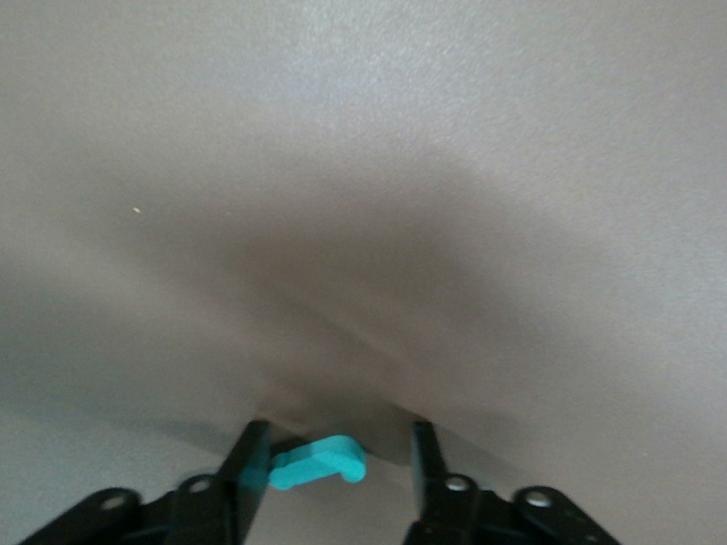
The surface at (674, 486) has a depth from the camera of 16.1 cm.
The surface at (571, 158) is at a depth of 12.6 cm.
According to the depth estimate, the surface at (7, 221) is 13.2 cm from the camera.
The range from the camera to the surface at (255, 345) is 14.4 cm.
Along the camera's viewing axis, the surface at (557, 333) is 14.3 cm out.
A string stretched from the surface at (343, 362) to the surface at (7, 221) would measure 11.2 cm.
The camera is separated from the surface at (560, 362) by 14.6 cm.
